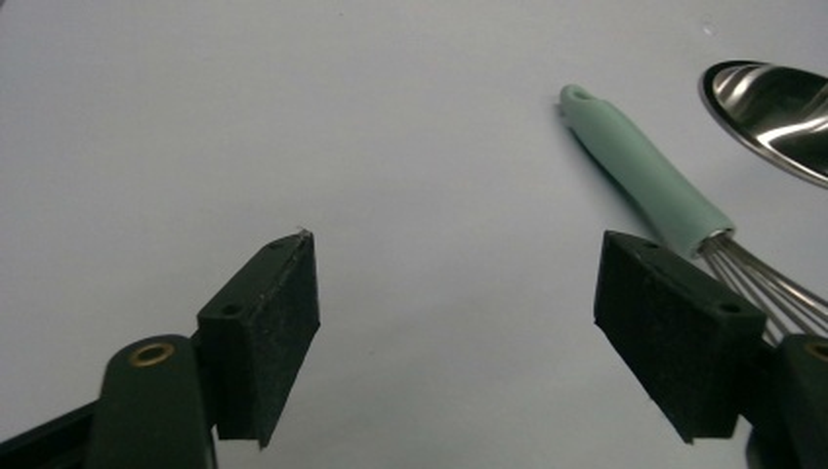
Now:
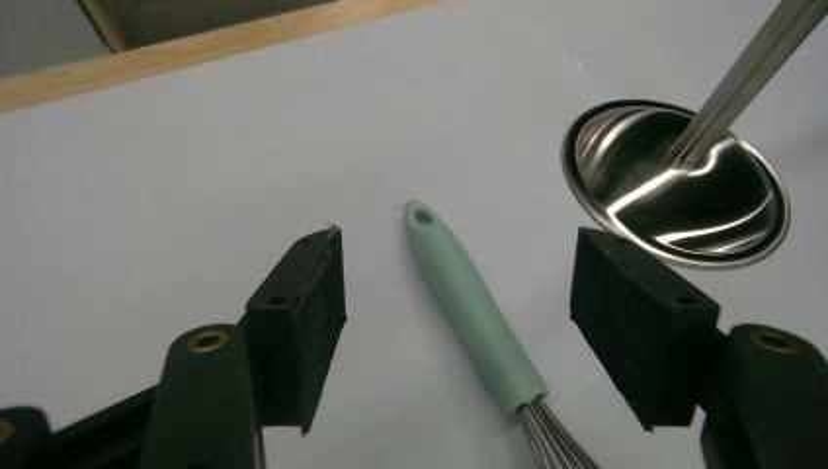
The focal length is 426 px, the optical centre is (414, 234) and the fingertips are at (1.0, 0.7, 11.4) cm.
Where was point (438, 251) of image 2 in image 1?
[604, 120]
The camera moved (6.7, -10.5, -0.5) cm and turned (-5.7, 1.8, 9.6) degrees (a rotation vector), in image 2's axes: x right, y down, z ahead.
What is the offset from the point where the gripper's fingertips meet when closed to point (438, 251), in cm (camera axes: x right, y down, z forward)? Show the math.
Same point in image 1: (604, 120)
Lens distortion: small
Without the rotation = (604, 120) rotated by (5.7, -1.8, -9.6) degrees = (569, 45)
Parallax in y = 45 - 251 = -206 px
Pixels from centre = 45 - 234 = -189 px
Depth = (focal length · move down - pixels from centre · move ahead) / parallax = (426 · (-10.5) - (-189) · (-0.5)) / (-206) = (-4473 - 94.5) / (-206) = -4567.5 / (-206) = 22.2 cm
Right of the camera = (x - centre x) · depth / focal length = (438 - 414) · 22.2 / 426 = 1.3 cm
Down from the camera = (y - centre y) · depth / focal length = (251 - 234) · 22.2 / 426 = 0.9 cm
Offset = (right, down, depth) - fingertips = (1.3, 0.9, 22.2) - (1.0, 0.7, 11.4) = (0.3, 0.2, 10.8) cm
Between the fingers? no
